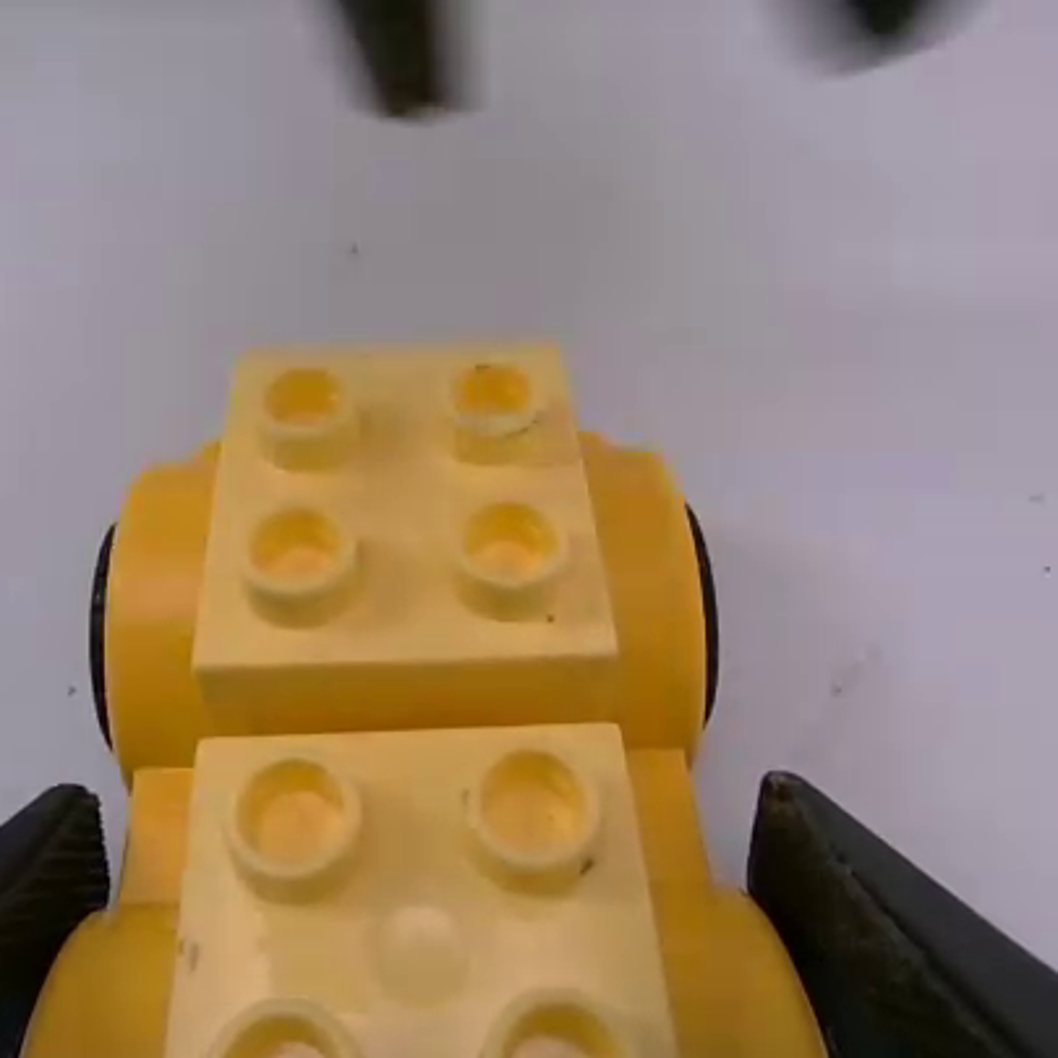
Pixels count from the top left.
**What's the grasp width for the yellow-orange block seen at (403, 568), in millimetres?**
Around 31 mm

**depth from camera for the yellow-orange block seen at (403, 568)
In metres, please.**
Around 0.081 m

